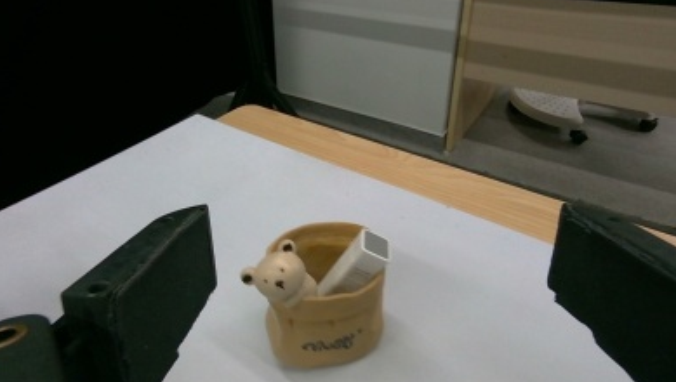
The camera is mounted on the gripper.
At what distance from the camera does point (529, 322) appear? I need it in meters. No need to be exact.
0.27m.

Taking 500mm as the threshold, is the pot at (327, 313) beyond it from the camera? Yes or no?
No.

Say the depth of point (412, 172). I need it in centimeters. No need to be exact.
46cm.

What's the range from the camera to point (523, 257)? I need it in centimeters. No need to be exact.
32cm.

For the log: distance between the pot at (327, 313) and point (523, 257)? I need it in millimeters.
198mm.

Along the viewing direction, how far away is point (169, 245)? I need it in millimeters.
73mm.

